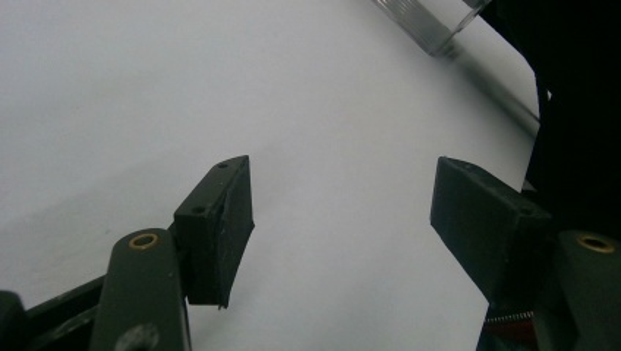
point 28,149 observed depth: 13.8cm.
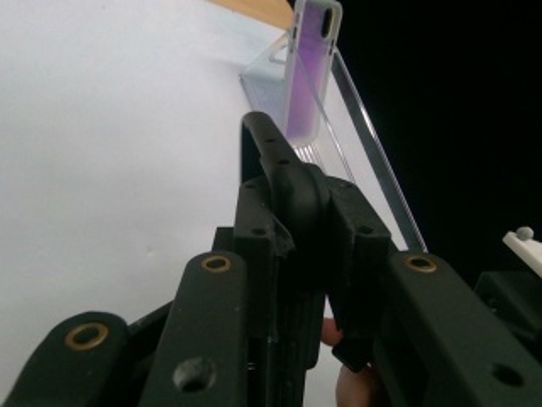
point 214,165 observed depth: 31.0cm.
